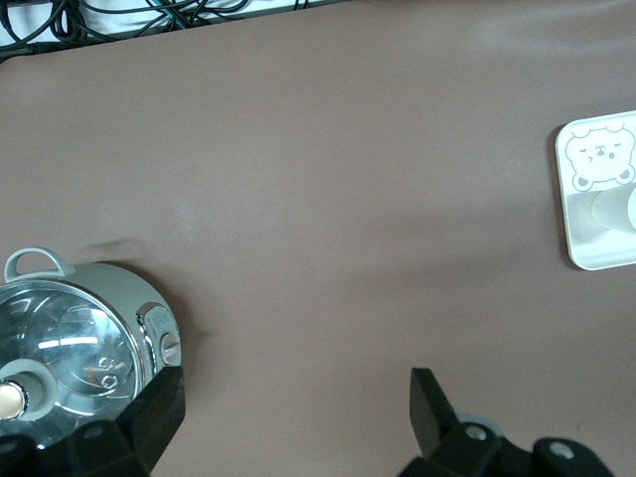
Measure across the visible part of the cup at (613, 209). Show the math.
Physical size ~ 5.9 cm
Edge pixels: (613, 188), (613, 229)
Size in the image = 229 - 188 = 41 px
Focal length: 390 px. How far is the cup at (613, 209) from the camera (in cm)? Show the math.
Depth = focal length * physical size / size in the image = 390 * 5.9 / 41 = 56.1 cm
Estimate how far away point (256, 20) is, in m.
0.56
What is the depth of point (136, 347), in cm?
45.3
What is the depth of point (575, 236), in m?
0.57
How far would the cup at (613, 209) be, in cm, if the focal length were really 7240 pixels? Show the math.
Depth = focal length * physical size / size in the image = 7240 * 5.9 / 41 = 1041.9 cm
